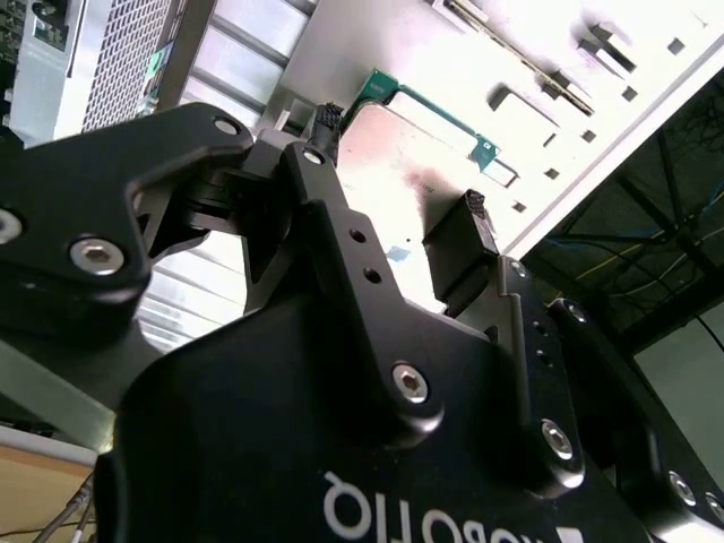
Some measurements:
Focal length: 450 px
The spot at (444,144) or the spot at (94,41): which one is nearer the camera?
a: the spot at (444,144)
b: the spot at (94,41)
a

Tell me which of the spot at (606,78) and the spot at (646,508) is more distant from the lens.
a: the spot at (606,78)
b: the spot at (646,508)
a

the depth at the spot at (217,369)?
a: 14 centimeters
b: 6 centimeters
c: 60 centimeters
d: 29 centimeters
b

